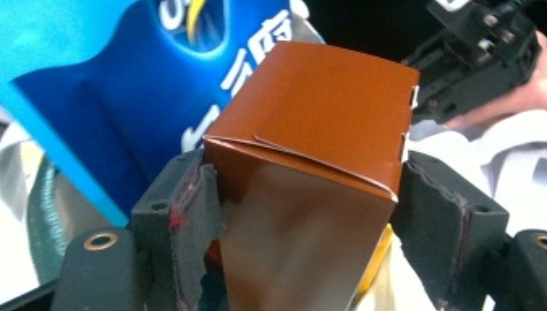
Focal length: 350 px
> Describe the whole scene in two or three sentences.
A dark two-jawed gripper holds a brown carton in the middle of the view. Behind it on the left is a blue package with white lettering, and white material lies to the right. Part of a person's hand and another dark mechanical device are visible at the upper right.
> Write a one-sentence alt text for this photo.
A brown carton is held between dark gripper jaws, with a shiny blue package behind it.
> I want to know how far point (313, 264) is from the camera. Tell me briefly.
It's roughly 10.4 cm from the lens.
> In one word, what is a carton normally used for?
Packaging
